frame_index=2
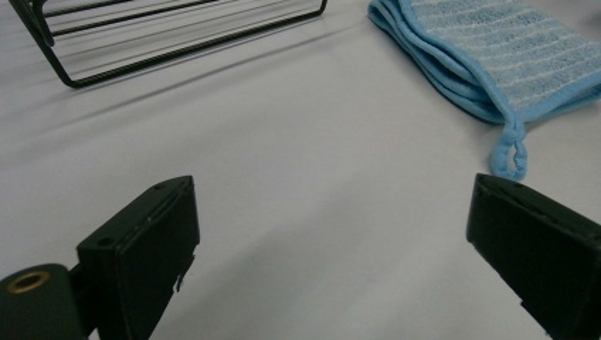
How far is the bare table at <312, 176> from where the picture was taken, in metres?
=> 0.162
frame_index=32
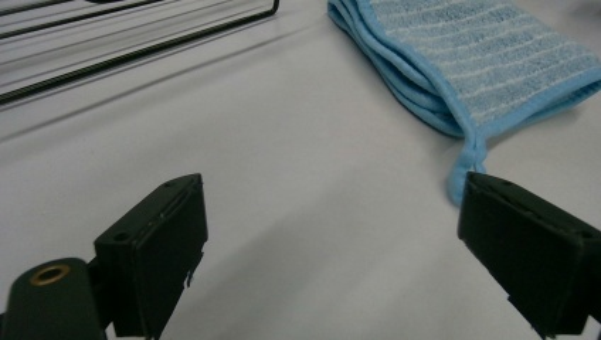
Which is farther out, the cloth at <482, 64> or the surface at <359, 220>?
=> cloth at <482, 64>
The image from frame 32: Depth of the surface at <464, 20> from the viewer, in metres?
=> 0.225
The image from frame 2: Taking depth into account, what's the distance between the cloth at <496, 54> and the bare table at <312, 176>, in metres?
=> 0.177
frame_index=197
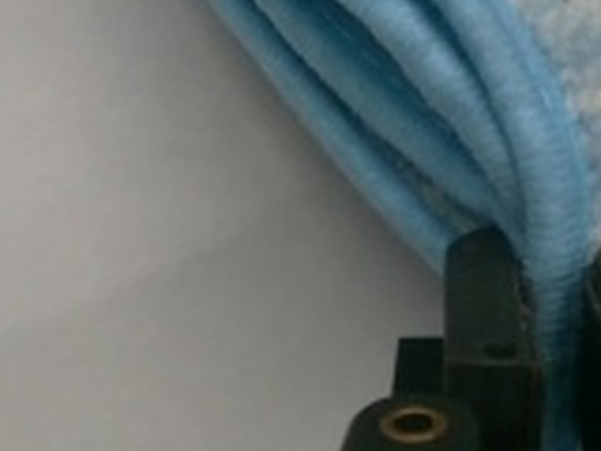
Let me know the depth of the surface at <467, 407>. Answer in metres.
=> 0.069
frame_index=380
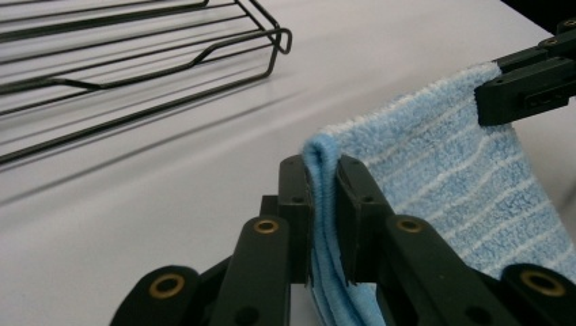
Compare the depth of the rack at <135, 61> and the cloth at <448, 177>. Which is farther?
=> rack
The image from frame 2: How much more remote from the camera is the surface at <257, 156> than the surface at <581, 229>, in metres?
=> 0.102
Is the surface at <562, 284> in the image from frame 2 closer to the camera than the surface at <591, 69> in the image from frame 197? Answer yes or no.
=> yes
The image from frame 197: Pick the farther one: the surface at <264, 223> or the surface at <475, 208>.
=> surface at <264, 223>
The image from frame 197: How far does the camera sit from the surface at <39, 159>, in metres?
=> 0.141
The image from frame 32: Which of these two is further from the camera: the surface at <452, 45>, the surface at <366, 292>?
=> surface at <452, 45>
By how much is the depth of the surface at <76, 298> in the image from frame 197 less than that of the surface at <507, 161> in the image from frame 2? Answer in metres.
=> 0.049
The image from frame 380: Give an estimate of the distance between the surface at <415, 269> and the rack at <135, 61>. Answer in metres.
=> 0.233
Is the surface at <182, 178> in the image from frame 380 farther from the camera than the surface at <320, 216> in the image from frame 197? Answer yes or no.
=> yes
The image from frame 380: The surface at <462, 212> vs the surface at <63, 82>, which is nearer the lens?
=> surface at <462, 212>
